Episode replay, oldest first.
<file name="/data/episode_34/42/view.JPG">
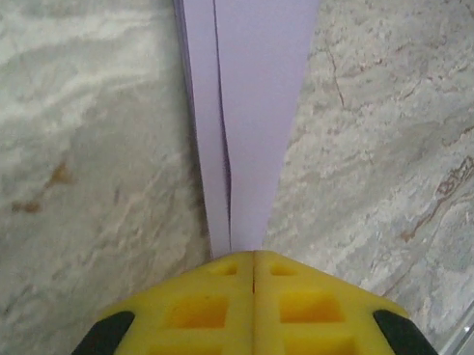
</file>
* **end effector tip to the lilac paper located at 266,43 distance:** 0.056 m.
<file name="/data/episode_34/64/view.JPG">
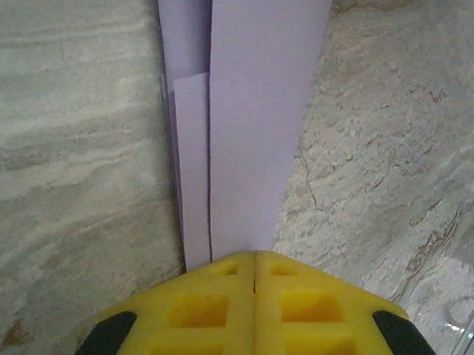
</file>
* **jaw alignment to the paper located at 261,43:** Right 0.002 m, up 0.052 m.
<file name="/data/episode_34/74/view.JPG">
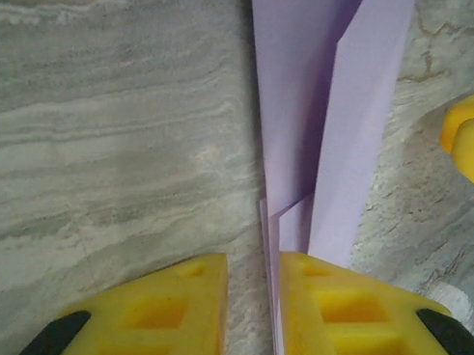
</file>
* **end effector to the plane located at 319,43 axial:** 0.031 m.
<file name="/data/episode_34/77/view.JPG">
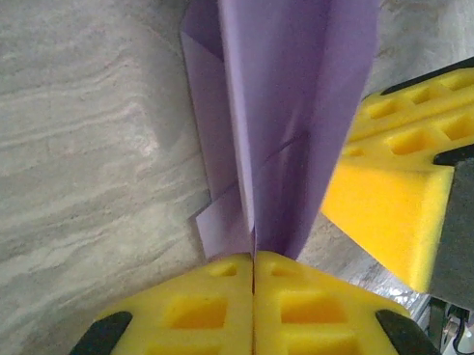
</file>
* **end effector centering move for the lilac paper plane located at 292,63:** Right 0.010 m, up 0.046 m.
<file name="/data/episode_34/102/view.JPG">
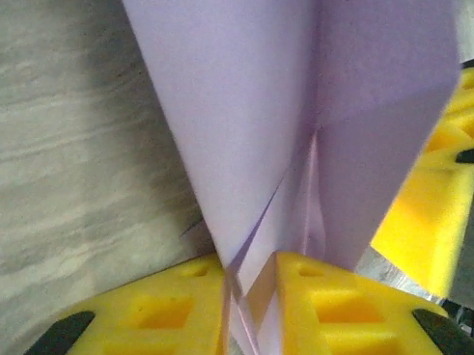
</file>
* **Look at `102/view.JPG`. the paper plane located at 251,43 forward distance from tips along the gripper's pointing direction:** 0.008 m.
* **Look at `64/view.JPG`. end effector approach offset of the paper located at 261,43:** 0.018 m.
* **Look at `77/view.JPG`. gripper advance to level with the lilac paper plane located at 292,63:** 0.024 m.
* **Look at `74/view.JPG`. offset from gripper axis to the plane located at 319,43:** Right 0.017 m, up 0.049 m.
